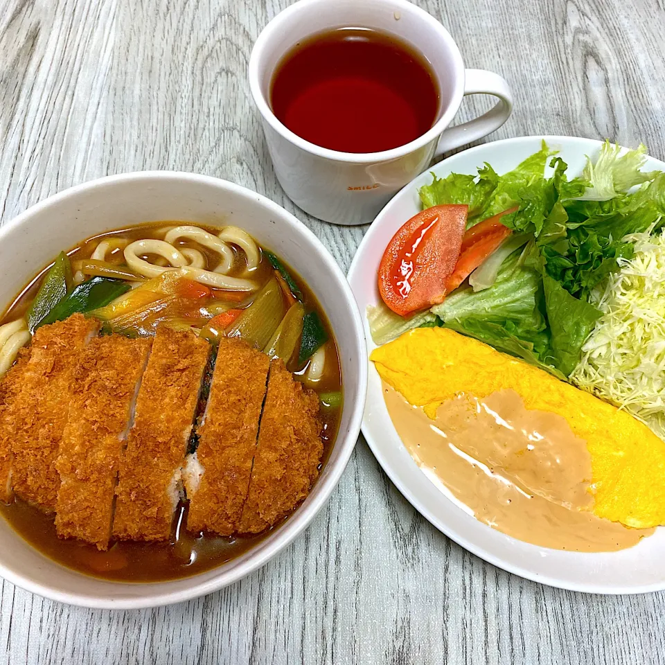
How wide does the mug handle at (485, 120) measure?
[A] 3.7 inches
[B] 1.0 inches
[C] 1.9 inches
B
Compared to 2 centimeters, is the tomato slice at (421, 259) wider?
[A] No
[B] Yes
B
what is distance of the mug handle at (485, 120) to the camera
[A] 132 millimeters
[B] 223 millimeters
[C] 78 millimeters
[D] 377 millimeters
D
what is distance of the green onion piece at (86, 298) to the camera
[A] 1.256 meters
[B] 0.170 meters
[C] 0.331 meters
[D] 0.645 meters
C
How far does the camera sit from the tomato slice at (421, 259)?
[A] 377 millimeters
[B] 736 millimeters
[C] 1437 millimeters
A
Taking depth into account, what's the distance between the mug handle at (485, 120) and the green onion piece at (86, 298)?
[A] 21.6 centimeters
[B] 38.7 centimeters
A
